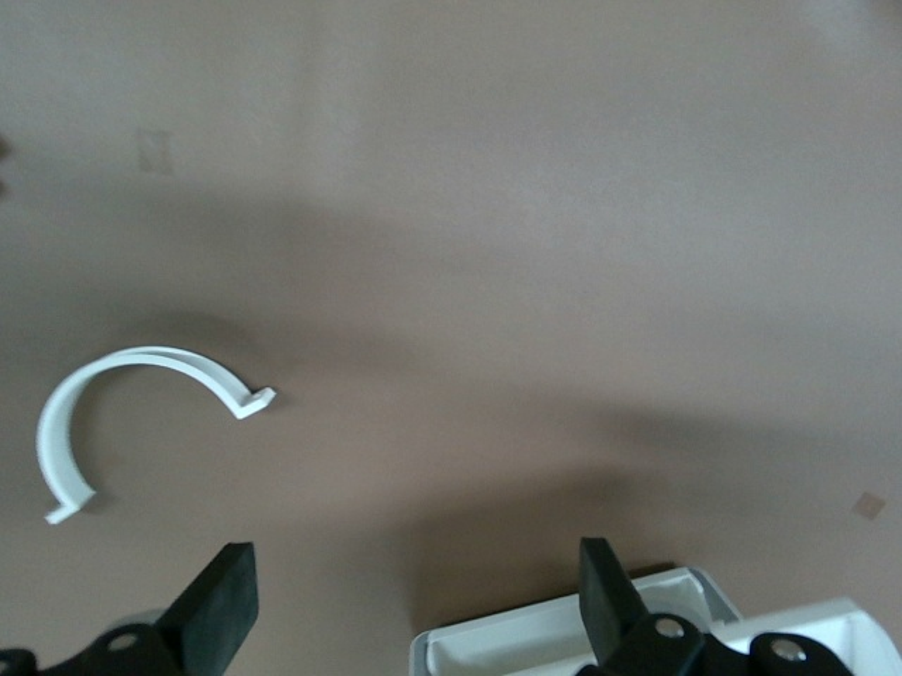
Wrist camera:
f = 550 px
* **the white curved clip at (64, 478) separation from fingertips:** 39.2 centimeters
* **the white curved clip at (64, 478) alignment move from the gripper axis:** left: 29.4 centimeters; down: 6.4 centimeters
